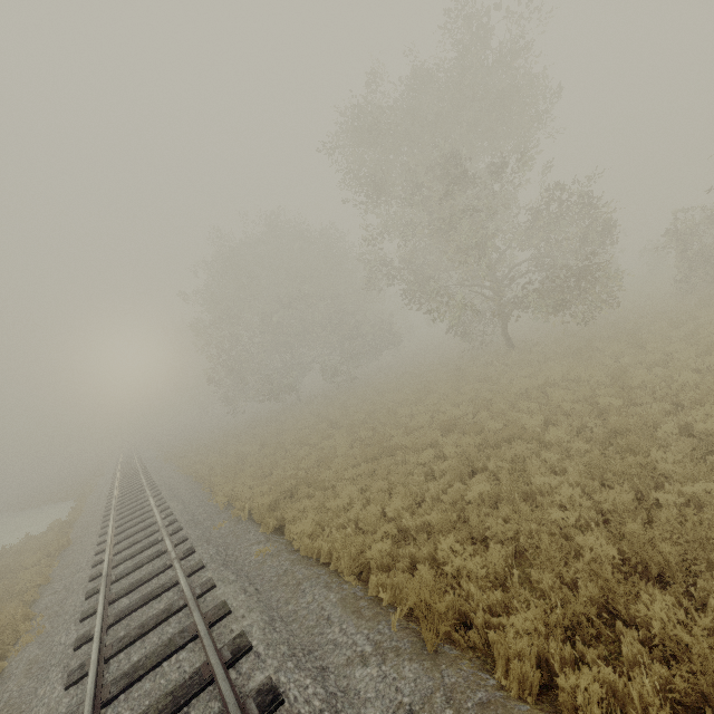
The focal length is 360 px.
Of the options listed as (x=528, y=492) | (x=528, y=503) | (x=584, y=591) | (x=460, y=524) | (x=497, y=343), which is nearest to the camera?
(x=584, y=591)

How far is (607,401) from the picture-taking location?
9125 millimetres

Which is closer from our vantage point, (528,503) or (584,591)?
(584,591)

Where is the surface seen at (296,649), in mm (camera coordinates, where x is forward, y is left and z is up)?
(4973, 847, -4079)

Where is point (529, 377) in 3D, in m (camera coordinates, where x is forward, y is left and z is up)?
(14.77, -7.13, -0.85)

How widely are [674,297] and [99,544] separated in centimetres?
2889

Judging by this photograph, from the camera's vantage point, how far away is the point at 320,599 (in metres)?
5.90

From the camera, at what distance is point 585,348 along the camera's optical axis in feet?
49.8

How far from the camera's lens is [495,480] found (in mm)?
8180

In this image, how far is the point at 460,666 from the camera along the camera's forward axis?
4.11 meters

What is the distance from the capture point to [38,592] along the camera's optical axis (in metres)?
11.4

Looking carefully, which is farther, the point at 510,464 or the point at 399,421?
the point at 399,421

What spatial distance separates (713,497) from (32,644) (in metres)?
13.5

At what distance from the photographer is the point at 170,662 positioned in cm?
555

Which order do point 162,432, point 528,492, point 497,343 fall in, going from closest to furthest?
1. point 528,492
2. point 497,343
3. point 162,432

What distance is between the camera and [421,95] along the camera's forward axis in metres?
18.0

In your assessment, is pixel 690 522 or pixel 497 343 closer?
pixel 690 522

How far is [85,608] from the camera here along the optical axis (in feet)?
27.6

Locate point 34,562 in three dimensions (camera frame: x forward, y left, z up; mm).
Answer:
(14664, 13266, -8455)

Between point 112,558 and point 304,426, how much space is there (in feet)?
37.6

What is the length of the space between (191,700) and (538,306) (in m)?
17.9

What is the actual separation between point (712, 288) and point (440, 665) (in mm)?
23263
